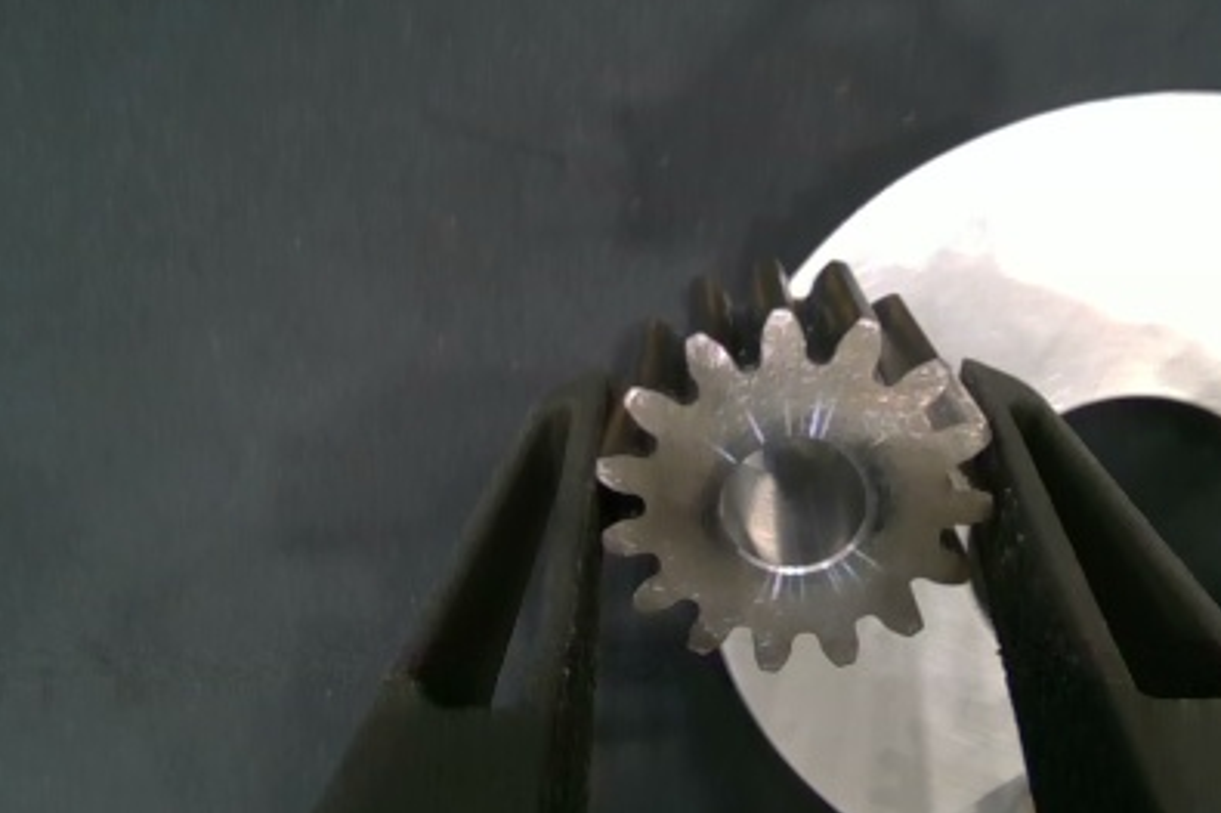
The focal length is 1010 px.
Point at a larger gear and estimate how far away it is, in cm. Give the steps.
Position in the image: (802, 486)
Endpoints: (610, 488), (969, 488)
Apparent size = 969 - 610 = 359 px
Real size ≈ 3.6 cm
Depth = focal length × real size / apparent size = 1010 × 3.6 / 359 = 10.1 cm
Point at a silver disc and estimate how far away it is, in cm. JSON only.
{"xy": [1117, 251], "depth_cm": 14.3}
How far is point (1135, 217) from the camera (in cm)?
14.1
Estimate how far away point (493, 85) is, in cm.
16.2
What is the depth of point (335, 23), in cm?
16.3
